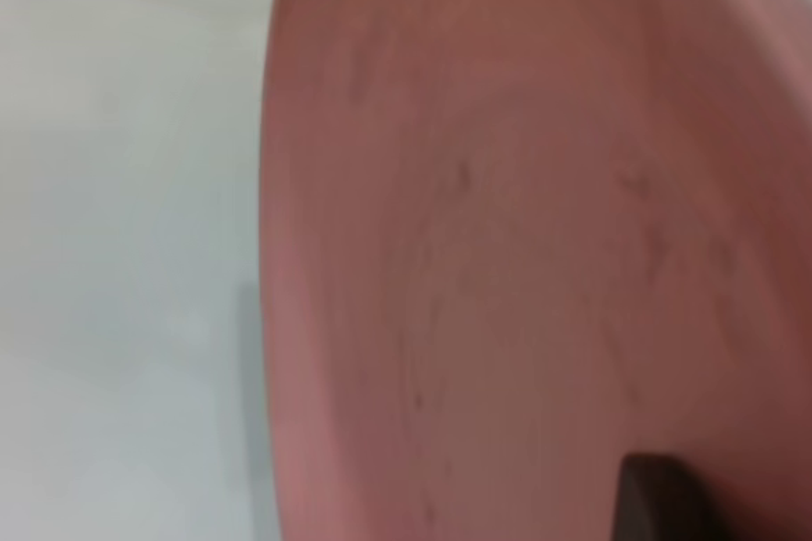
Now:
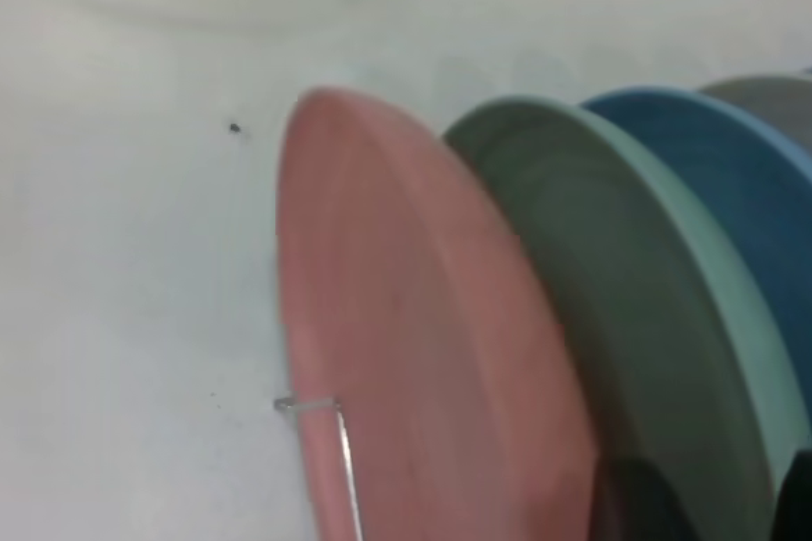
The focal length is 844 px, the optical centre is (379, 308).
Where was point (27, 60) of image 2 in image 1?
[76, 39]
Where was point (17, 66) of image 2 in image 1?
[67, 44]
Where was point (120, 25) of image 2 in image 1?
[159, 6]
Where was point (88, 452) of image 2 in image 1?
[158, 396]
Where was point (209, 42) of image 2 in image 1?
[242, 20]
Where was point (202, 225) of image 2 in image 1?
[247, 188]
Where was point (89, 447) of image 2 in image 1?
[159, 391]
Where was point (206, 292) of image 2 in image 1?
[255, 249]
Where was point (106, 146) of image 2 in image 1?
[155, 117]
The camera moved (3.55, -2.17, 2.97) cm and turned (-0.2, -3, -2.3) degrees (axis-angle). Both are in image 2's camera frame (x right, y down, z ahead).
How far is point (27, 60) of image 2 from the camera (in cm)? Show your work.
Same point in image 1: (76, 39)
Lens distortion: small
Corrected for the turn = (76, 39) rotated by (0.2, 3, 2.3) degrees = (136, 29)
Parallax in x = 136 - 27 = 109 px
Pixels from centre = 136 - 379 = -243 px
Depth = (focal length · move right - pixels from centre · move ahead) / parallax = (844 · 3.55 - (-243) · 2.97) / 109 = (2996.2 - (-721.71)) / 109 = 3717.91 / 109 = 34.1 cm
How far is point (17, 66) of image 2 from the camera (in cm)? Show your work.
Same point in image 1: (67, 44)
Lens distortion: small
Corrected for the turn = (67, 44) rotated by (0.2, 3, 2.3) degrees = (127, 34)
Parallax in x = 127 - 17 = 110 px
Pixels from centre = 127 - 379 = -252 px
Depth = (focal length · move right - pixels from centre · move ahead) / parallax = (844 · 3.55 - (-252) · 2.97) / 110 = (2996.2 - (-748.44)) / 110 = 3744.64 / 110 = 34.0 cm
